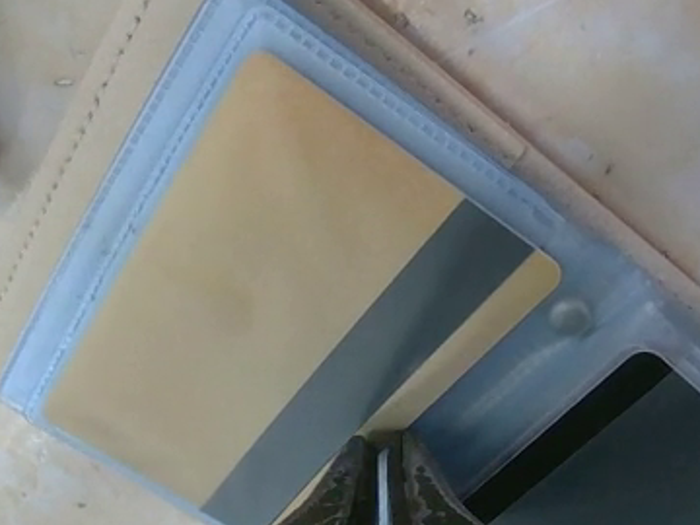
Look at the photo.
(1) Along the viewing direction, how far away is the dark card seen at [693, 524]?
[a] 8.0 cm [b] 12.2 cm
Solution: b
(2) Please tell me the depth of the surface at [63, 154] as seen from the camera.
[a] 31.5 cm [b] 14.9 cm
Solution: b
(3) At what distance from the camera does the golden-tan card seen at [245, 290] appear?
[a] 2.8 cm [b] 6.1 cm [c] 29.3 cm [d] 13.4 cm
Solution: d
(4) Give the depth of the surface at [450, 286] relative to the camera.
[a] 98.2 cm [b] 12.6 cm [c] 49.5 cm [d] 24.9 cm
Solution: b
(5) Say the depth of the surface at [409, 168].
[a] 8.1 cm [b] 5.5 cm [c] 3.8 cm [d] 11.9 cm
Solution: d
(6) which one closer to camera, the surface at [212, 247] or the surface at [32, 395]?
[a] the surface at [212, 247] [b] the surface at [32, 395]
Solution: a
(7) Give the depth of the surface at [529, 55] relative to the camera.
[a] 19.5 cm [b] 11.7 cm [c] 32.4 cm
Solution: b
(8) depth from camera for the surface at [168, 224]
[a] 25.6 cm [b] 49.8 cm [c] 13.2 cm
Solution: c
